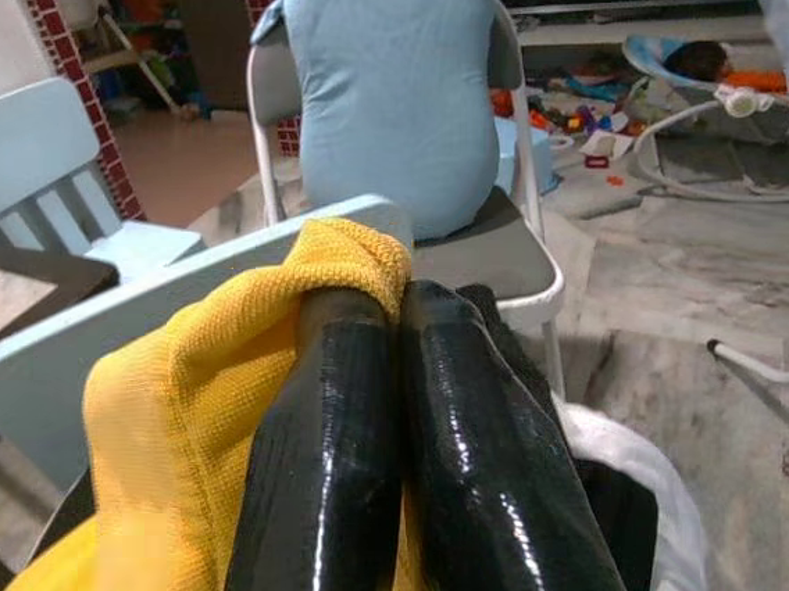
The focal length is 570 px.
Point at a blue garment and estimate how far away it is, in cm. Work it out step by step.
Position in the image: (389, 15)
Edges: (301, 90), (484, 83)
Apparent span = √((484 - 301)² + (90 - 83)²) = 183 px
True span ≈ 26.8 cm
Depth = focal length × true span / apparent span = 570 × 26.8 / 183 = 83.5 cm
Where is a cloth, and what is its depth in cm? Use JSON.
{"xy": [179, 400], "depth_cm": 9.3}
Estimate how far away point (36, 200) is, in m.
1.13
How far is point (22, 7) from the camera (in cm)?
110.6
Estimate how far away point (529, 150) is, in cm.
88.9
